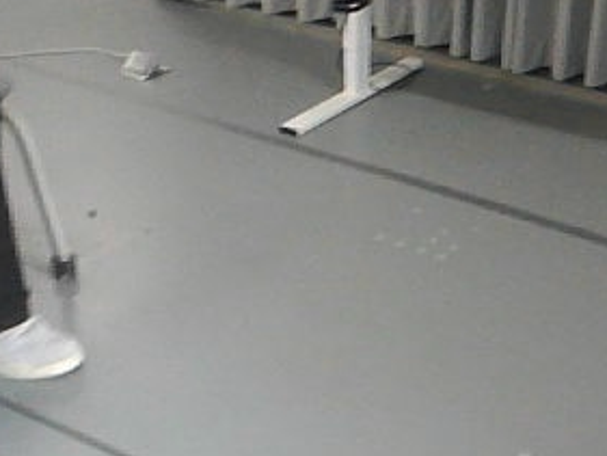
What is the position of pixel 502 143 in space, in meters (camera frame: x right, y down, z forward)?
(0.521, -0.223, 2.777)

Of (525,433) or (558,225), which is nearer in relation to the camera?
(525,433)

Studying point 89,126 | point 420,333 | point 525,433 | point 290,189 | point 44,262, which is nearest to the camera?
point 525,433

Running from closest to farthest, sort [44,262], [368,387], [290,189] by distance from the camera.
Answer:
[368,387], [44,262], [290,189]

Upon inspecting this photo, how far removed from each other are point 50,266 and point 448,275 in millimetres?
815

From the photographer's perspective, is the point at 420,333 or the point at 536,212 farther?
the point at 536,212

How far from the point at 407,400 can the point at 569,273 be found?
56.3cm

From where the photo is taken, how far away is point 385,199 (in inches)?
98.75

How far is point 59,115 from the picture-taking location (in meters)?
2.988

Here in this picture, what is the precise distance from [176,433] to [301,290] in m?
0.484

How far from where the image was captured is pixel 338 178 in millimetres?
2618

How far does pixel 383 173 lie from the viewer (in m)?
2.641

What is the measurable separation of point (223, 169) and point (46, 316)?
0.721 metres

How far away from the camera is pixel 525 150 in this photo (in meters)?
2.746

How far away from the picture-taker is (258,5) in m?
3.740

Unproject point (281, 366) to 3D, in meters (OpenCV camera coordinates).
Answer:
(-0.039, 0.250, 1.931)

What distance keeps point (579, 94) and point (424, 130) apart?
0.524 m

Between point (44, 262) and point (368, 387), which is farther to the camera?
point (44, 262)

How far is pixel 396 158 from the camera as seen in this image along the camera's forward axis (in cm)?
271.0

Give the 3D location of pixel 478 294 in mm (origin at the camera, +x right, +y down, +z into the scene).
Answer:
(352, 135, 2124)

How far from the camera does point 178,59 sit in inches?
132.74

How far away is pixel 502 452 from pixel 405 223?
80.5 centimetres

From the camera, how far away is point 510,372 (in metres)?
1.886
